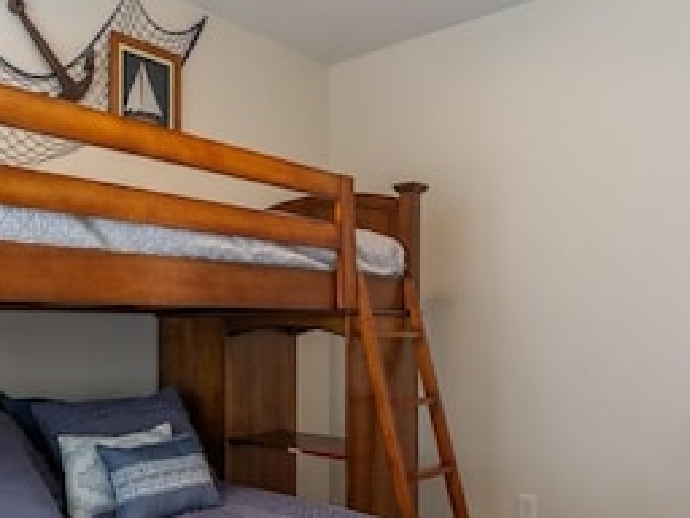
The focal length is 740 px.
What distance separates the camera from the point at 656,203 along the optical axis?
3.15m

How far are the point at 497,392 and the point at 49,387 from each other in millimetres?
1983

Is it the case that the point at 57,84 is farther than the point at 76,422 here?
Yes

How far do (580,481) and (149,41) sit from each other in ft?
8.67

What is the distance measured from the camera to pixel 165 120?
324 cm

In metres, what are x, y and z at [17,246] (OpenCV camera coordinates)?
(-0.68, -0.02, 1.46)

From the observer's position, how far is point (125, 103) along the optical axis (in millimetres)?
3067

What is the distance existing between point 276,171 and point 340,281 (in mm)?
469

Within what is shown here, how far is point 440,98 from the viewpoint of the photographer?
12.4ft

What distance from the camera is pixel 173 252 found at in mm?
1791

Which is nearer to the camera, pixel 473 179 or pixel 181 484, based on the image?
pixel 181 484

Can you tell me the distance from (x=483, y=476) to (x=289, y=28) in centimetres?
234

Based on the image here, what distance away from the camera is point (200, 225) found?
6.06 ft

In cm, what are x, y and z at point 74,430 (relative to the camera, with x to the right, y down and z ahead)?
(-91, 57, 234)

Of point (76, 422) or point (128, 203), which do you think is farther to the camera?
point (76, 422)

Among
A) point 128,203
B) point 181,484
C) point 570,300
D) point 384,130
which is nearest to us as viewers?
point 128,203

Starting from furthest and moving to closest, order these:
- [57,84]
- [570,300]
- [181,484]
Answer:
[570,300], [57,84], [181,484]

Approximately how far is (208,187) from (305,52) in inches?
41.3

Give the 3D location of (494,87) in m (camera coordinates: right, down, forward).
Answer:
(0.67, -0.77, 3.61)

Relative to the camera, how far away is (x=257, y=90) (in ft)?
12.4

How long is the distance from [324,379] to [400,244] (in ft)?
4.67

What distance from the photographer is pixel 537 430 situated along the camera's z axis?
334 cm

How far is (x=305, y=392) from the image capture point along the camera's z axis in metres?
3.93
